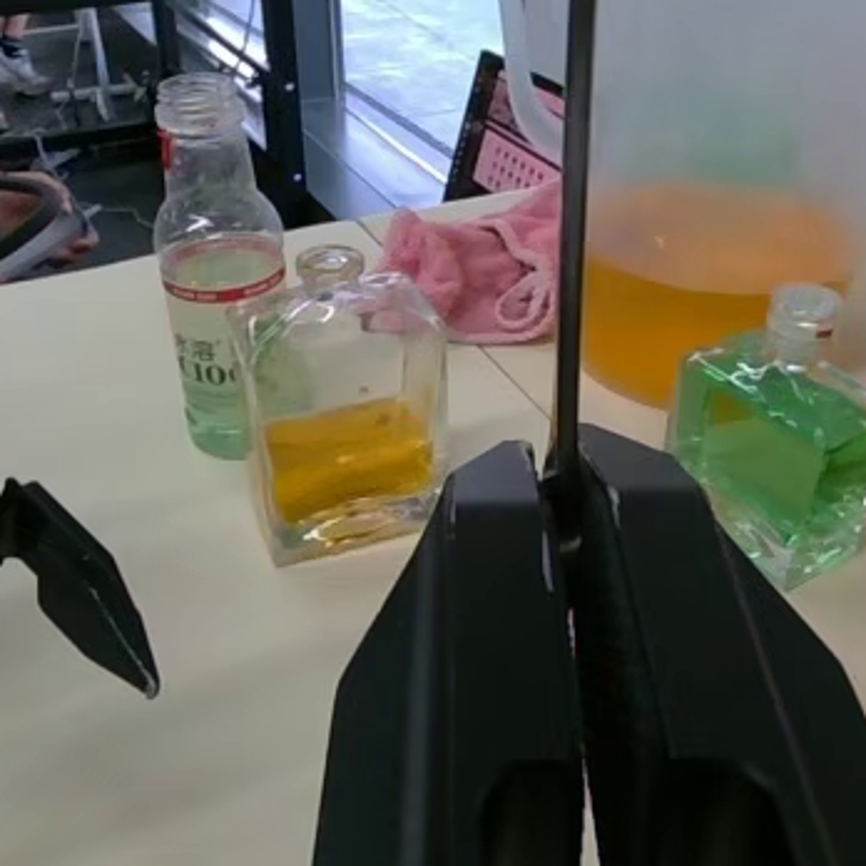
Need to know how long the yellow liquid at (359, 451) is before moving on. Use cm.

7.3 cm

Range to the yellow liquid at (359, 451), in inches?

17.7 in

